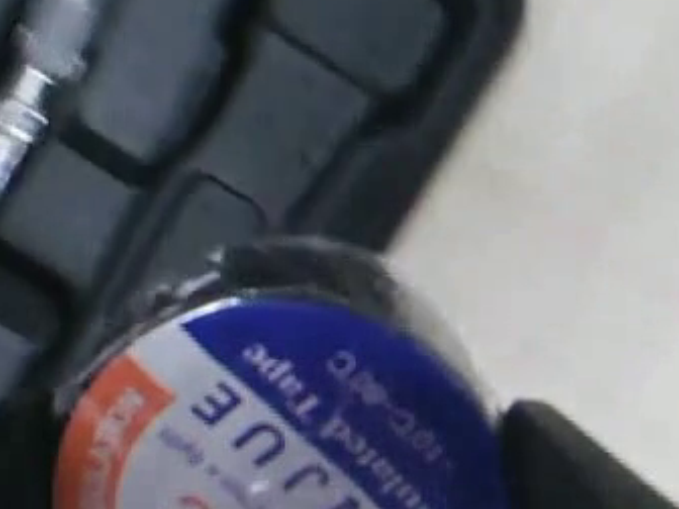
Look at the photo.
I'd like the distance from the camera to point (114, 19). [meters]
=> 0.195 m
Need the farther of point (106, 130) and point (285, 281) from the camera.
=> point (106, 130)
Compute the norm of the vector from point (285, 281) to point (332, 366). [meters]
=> 0.010 m
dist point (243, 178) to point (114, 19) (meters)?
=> 0.046 m
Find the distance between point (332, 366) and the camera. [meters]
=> 0.105 m
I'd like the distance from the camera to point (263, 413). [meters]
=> 0.107 m
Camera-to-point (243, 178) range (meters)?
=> 0.221 m
